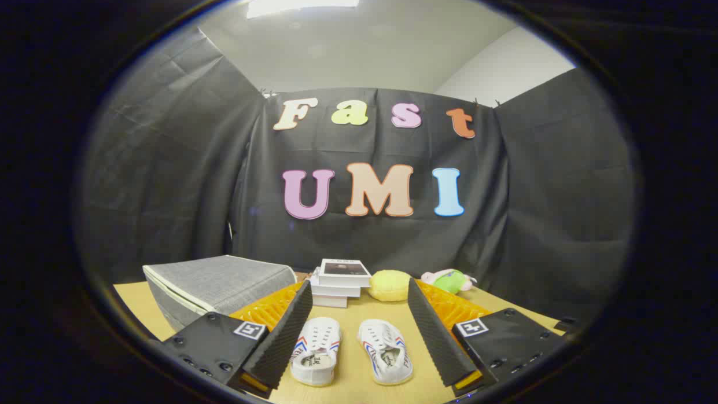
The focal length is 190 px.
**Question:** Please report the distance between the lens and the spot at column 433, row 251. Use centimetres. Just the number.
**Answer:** 88.9

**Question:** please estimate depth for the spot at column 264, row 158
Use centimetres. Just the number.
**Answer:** 92.9

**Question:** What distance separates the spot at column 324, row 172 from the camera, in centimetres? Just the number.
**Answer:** 95.2

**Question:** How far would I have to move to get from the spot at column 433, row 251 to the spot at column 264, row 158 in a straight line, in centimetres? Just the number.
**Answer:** 106.9

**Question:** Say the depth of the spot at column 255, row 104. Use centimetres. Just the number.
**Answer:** 93.1

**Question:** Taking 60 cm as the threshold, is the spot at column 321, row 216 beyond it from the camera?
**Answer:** Yes

